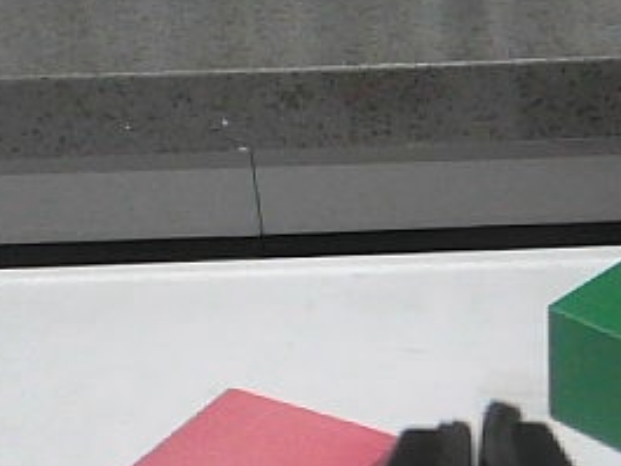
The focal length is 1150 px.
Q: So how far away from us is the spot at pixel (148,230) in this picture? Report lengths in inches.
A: Looks like 22.9in.
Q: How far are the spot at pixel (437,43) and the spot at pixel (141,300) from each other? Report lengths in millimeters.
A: 183mm
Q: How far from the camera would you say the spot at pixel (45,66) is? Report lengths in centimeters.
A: Around 55.4cm.
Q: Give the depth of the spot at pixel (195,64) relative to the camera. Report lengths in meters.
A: Its depth is about 0.541m.
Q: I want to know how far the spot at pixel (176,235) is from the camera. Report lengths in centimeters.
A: It's 58.2cm away.
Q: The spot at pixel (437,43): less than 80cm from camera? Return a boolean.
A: True
